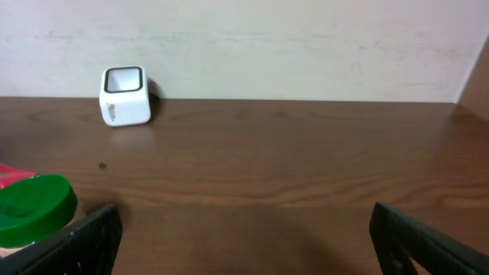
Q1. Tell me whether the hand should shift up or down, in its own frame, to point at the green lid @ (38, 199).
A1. down

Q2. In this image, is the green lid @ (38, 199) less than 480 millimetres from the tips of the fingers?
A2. yep

